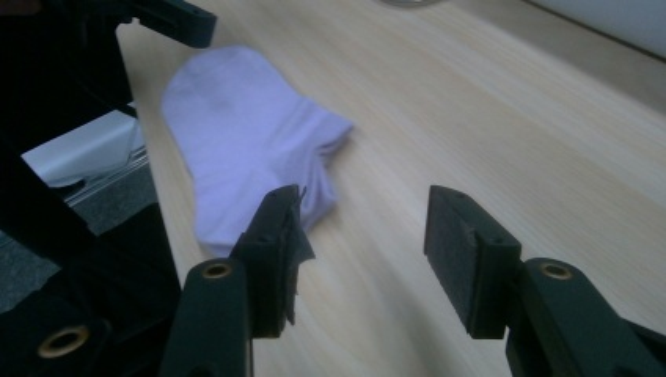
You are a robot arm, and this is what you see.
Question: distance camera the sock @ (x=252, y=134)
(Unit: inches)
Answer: The sock @ (x=252, y=134) sits 8.1 inches from the camera.

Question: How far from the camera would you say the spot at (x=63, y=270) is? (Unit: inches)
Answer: The distance between the camera and the spot at (x=63, y=270) comes out to 12.8 inches.

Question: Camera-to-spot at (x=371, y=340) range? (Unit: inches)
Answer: The image puts the spot at (x=371, y=340) at a depth of 5.2 inches.

